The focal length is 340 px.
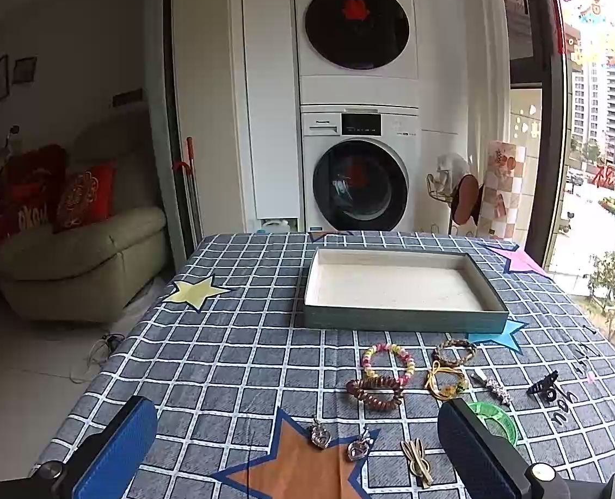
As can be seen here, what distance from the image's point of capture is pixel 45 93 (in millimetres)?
1960

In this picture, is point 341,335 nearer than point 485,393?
No

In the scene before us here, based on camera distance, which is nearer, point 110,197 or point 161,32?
point 161,32

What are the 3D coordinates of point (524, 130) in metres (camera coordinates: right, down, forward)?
(1.110, -0.663, 1.399)

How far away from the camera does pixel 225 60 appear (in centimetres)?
124.1

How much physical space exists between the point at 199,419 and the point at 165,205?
4.585 feet

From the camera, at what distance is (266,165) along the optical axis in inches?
68.34

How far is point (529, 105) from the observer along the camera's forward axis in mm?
1306

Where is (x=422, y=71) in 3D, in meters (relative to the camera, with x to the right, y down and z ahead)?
(0.587, -0.939, 1.493)

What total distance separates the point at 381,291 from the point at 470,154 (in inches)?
56.54

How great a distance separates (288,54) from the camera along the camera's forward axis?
149.2 centimetres

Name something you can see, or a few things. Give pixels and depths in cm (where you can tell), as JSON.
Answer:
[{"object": "pastel bead bracelet", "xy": [388, 363]}, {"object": "tray", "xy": [405, 321], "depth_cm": 42.8}, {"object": "orange star", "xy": [303, 480], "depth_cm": 23.7}, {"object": "yellow cord bracelet", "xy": [446, 381]}, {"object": "braided bracelet", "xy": [455, 351]}, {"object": "brown coil hair tie", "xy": [375, 392]}]

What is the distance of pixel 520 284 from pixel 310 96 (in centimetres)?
136.9

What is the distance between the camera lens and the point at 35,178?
174.3 cm

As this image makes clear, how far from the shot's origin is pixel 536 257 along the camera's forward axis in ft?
4.33

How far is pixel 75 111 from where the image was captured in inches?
79.74

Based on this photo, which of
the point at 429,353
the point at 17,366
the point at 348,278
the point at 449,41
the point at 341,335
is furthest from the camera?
the point at 449,41

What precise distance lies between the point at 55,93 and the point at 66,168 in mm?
939
